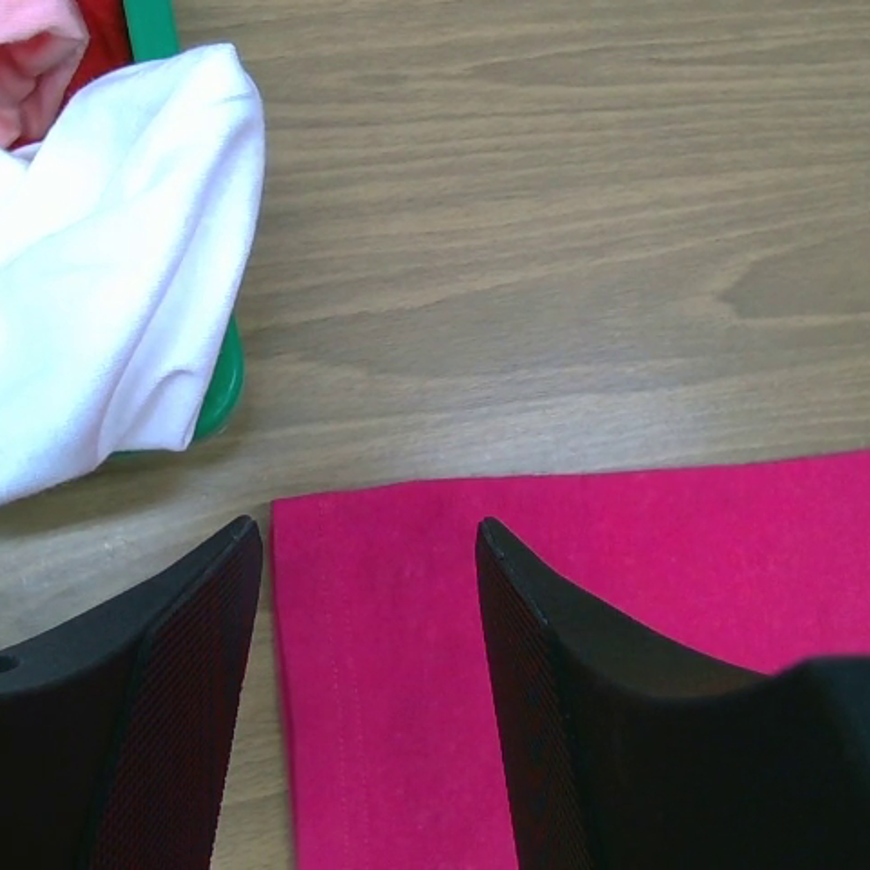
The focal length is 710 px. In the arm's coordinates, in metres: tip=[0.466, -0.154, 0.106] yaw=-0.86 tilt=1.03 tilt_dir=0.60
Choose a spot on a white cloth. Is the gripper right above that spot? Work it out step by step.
White cloth: pixel (20, 309)
Where the gripper would land: (326, 539)
Error right in the image ≈ -0.068 m
Error up in the image ≈ 0.043 m
Image right, in the arm's axes = (cos(yaw), sin(yaw)) = (cos(-0.86), sin(-0.86)) = (0.652, -0.758)
Image up, in the arm's axes = (-sin(yaw), cos(yaw)) = (0.758, 0.652)
Move = error right × image right + error up × image up = -0.068 × (0.652, -0.758) + 0.043 × (0.758, 0.652) = (-0.012, 0.080) m
New position = tip + move = (0.466, -0.154) + (-0.012, 0.080) = (0.454, -0.074) m
Distance to move = √((-0.012)² + 0.080²) = 0.081 m
Lined up (within 0.02 m)? 0.081 ≥ 0.02, so no
